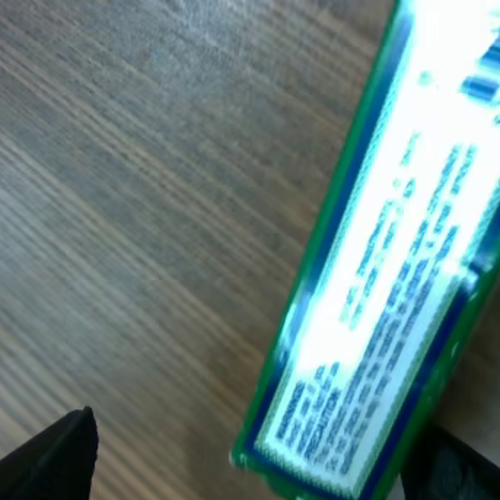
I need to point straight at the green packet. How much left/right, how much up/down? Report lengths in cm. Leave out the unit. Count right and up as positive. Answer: [+3.0, +6.9]
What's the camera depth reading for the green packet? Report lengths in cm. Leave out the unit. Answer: 5.9
